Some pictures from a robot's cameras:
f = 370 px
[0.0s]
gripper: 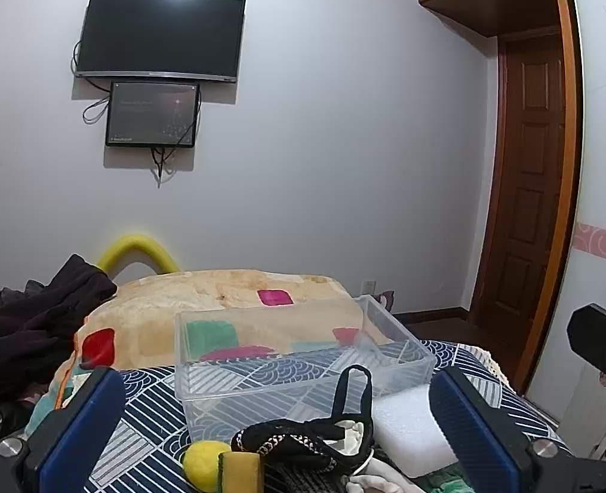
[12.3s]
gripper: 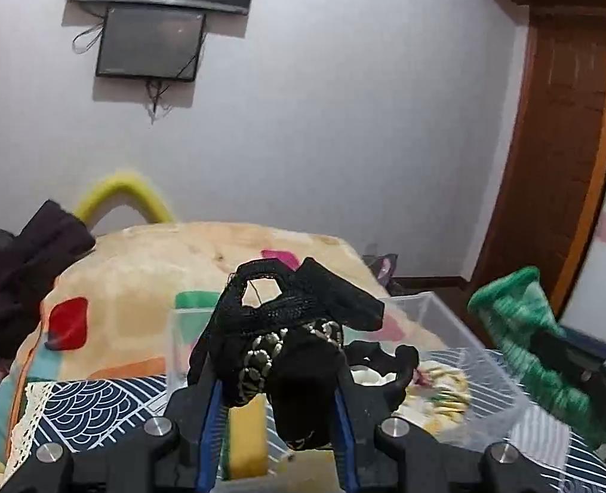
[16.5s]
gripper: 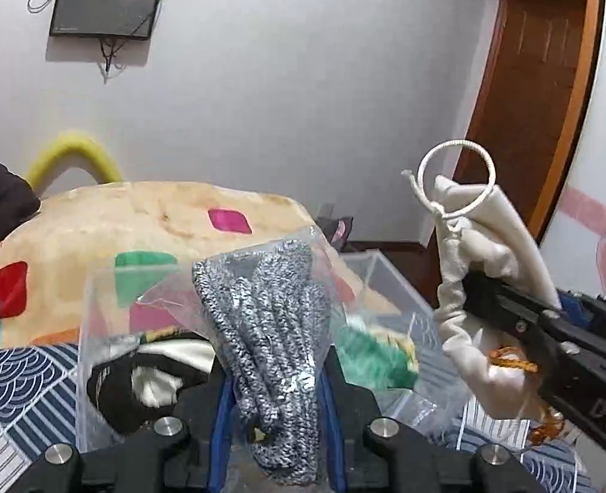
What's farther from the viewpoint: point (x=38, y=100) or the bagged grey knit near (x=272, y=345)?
point (x=38, y=100)
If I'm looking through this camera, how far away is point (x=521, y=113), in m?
1.73 meters
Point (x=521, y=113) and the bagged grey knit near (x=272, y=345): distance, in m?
2.21 meters
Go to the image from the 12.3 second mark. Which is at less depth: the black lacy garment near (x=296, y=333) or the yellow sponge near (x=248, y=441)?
the black lacy garment
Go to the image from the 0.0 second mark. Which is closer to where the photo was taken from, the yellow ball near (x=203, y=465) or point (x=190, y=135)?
the yellow ball near (x=203, y=465)
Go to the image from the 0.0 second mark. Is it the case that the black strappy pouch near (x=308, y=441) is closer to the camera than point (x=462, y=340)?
yes
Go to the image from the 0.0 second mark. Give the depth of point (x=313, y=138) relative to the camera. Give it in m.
1.76 meters
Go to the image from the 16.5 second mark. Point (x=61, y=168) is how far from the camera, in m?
1.20 meters
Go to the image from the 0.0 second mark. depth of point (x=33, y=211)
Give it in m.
1.32 meters
